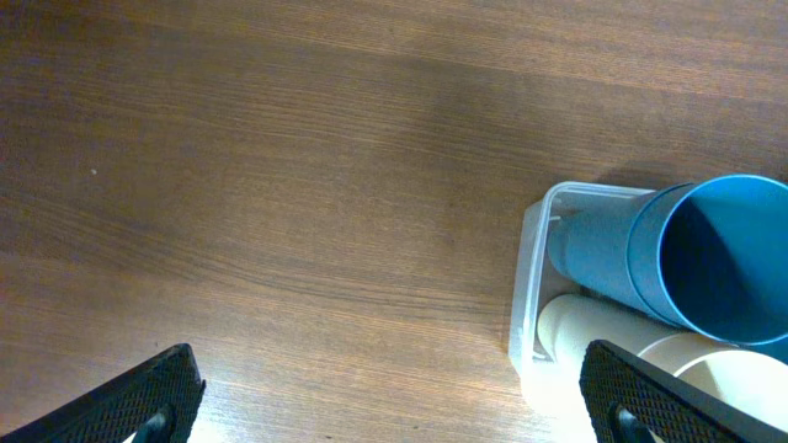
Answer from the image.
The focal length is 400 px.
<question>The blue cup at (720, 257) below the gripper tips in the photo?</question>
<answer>no</answer>
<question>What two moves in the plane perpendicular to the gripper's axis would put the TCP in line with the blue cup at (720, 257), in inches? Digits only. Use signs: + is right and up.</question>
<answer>8.0, -2.2</answer>
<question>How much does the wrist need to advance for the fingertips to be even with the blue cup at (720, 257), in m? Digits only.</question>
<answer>0.142</answer>
